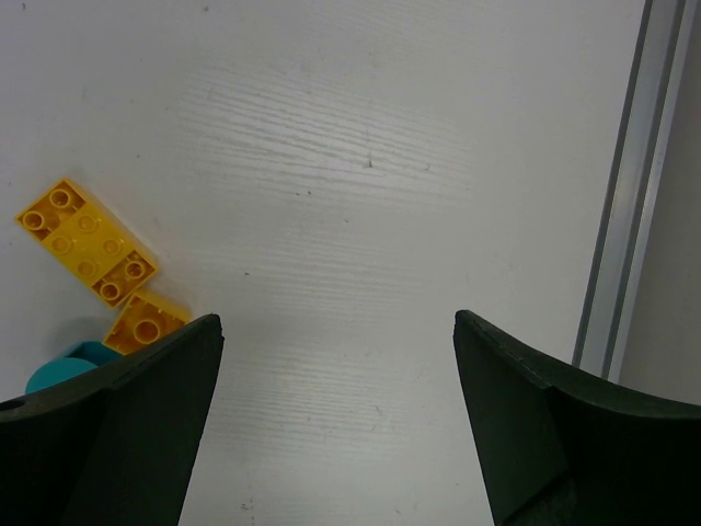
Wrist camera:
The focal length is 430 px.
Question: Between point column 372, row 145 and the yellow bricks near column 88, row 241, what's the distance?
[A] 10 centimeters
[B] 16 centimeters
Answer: [B]

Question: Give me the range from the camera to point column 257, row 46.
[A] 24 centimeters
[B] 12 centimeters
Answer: [A]

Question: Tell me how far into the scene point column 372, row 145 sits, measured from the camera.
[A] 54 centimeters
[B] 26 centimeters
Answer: [B]

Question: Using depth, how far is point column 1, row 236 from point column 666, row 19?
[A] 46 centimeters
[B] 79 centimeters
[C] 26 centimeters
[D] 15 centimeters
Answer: [A]

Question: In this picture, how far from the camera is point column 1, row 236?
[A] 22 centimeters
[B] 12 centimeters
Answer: [A]

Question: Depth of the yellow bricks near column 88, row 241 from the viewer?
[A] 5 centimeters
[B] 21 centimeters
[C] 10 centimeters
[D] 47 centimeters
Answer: [B]

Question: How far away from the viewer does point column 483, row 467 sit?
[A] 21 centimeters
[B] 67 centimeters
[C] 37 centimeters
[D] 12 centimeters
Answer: [D]

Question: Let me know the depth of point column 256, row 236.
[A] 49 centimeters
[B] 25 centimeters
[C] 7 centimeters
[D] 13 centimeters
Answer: [B]

